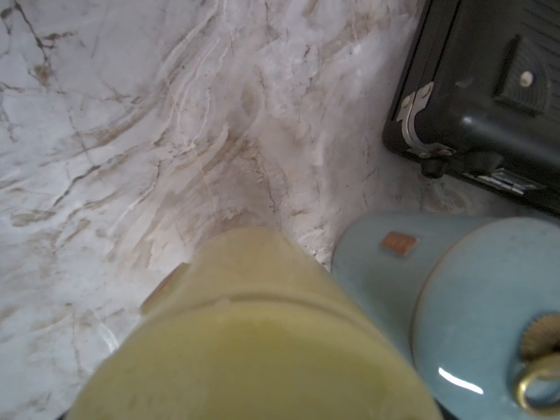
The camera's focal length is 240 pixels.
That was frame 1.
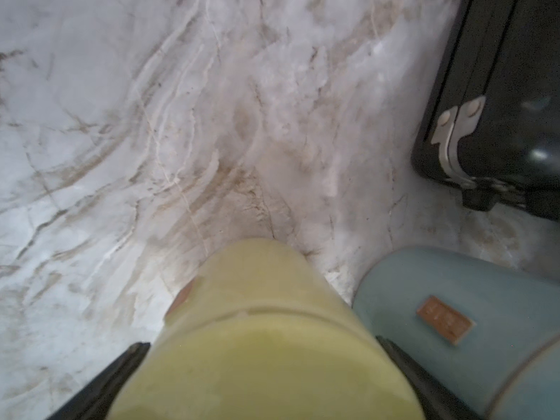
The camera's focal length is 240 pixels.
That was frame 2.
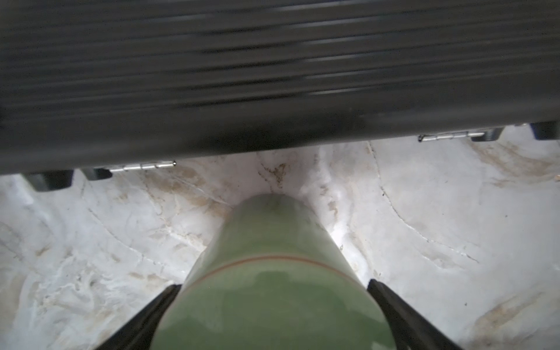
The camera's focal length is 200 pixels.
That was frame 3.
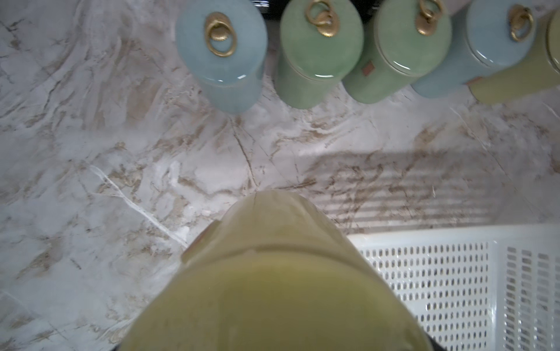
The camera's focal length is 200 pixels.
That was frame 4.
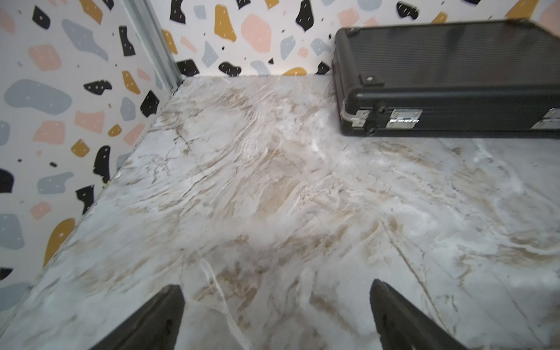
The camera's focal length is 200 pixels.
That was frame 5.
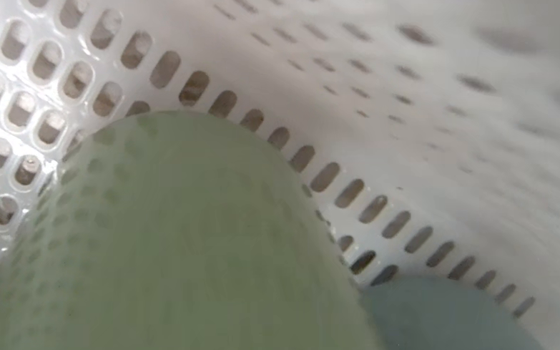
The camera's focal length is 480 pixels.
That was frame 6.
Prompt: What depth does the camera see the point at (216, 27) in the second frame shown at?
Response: 0.126 metres

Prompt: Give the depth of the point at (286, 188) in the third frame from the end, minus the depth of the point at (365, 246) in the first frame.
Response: 0.123 metres

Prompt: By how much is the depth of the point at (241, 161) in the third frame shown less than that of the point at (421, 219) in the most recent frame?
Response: 0.030 metres

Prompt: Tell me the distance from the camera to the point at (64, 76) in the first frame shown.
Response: 0.139 metres

